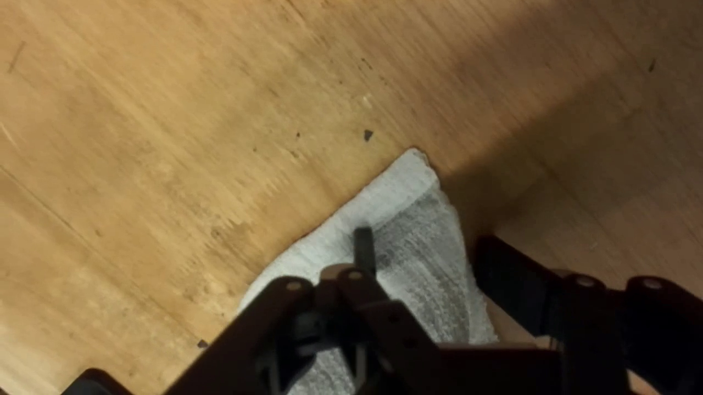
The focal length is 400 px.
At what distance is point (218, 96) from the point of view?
160 mm

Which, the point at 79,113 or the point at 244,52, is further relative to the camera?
the point at 79,113

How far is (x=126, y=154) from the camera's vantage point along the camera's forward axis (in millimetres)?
180

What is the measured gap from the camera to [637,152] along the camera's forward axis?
0.451ft

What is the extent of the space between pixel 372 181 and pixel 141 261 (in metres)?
0.127

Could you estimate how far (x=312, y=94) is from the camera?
0.500 feet

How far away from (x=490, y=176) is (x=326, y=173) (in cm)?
6.3

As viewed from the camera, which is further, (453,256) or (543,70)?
(453,256)

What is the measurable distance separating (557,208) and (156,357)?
0.220 metres

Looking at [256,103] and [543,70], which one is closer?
[543,70]

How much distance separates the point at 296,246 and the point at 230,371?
9.3 centimetres

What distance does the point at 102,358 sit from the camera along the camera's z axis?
236 millimetres

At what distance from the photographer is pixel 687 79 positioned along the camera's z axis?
0.416 feet

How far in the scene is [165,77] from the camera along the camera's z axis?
6.38 inches

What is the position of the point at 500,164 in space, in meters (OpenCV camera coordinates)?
(0.054, -0.013, 0.148)

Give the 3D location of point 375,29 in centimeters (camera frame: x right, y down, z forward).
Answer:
(0.8, -5.9, 13.9)

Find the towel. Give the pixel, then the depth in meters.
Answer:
(409, 175), 0.154 meters

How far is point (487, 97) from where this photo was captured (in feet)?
0.460
